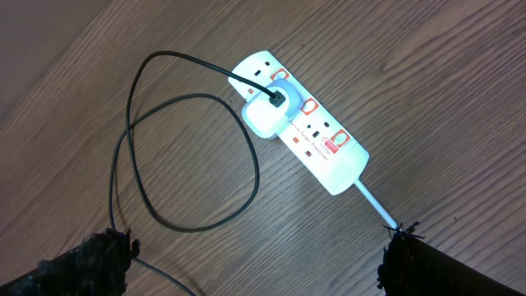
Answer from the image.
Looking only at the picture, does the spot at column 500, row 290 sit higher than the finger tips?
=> No.
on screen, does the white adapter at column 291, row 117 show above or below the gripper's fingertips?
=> Above.
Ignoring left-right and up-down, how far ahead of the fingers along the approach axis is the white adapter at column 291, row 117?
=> 22.5 centimeters.
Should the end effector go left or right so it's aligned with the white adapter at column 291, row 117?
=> Right.
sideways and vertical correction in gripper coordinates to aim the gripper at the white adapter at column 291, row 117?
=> 3.4 centimeters to the right, then 2.7 centimeters down.
